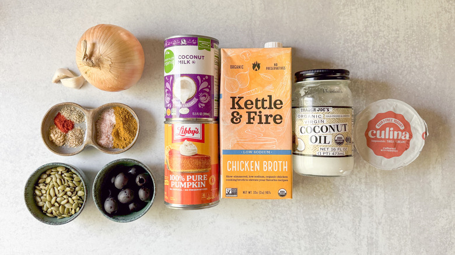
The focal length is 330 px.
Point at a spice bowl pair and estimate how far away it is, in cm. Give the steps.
Position in the image: (84, 126)
Edges: (41, 131), (139, 125)
Apparent span = sqrt((139 - 41)^2 + (131 - 125)^2) = 98 px
Actual span: about 13.9 cm
Distance = focal length * actual span / apparent span = 330 * 13.9 / 98 = 46.8 cm
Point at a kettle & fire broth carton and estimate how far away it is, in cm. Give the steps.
Position in the image: (256, 123)
Edges: (256, 48), (256, 198)
Apparent span = 198 - 48 = 150 px
Actual span: about 19.7 cm
Distance = focal length * actual span / apparent span = 330 * 19.7 / 150 = 43.3 cm
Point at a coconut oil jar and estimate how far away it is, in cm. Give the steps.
Position in the image: (322, 123)
Edges: (321, 69), (322, 175)
Apparent span = sqrt((322 - 321)^2 + (175 - 69)^2) = 106 px
Actual span: about 13.5 cm
Distance = focal length * actual span / apparent span = 330 * 13.5 / 106 = 42.0 cm
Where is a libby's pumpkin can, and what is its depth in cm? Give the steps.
Position in the image: (191, 164)
Edges: (191, 121), (191, 208)
Apparent span = 208 - 121 = 87 px
Actual span: about 11.2 cm
Distance = focal length * actual span / apparent span = 330 * 11.2 / 87 = 42.5 cm
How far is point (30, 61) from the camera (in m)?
0.49
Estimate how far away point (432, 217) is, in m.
0.47
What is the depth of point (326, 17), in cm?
47.9
